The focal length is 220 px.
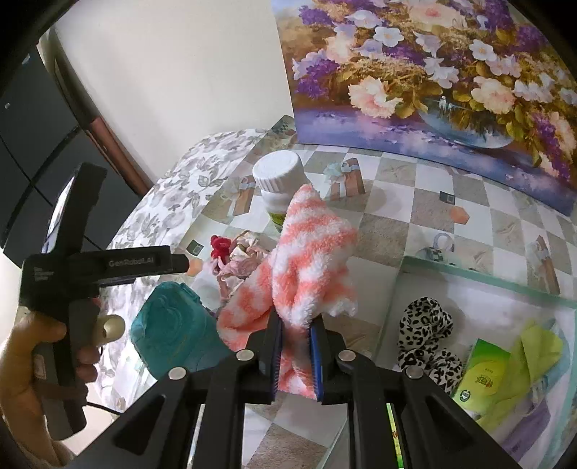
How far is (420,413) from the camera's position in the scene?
0.143 ft

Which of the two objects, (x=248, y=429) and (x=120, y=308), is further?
(x=120, y=308)

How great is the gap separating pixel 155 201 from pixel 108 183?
0.939m

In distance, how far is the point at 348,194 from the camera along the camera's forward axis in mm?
299

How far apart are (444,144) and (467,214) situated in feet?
0.418

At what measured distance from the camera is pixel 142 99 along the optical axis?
0.562 metres

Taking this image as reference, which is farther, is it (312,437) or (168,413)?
(312,437)

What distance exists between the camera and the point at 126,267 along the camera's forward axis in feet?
0.407

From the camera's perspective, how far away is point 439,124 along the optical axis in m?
0.244

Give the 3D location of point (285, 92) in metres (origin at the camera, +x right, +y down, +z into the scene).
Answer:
(-0.015, -0.362, 0.402)

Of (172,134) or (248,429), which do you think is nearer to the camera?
(248,429)

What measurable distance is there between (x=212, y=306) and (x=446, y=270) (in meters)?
0.270

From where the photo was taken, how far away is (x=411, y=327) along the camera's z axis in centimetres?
15.5

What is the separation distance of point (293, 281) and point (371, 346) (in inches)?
5.28

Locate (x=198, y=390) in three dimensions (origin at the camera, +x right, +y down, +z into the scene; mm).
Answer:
(-32, 46, 60)

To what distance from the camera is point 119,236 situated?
441 millimetres

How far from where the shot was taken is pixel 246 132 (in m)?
0.507

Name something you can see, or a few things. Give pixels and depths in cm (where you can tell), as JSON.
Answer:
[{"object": "pale green tray", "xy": [487, 278]}, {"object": "pink-and-white fuzzy sock", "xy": [310, 267], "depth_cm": 10.5}, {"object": "leopard-print scrunchie", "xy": [426, 332], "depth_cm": 14.6}, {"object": "patterned tablecloth", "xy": [397, 224], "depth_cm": 25.3}, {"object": "green packet", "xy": [480, 379]}]
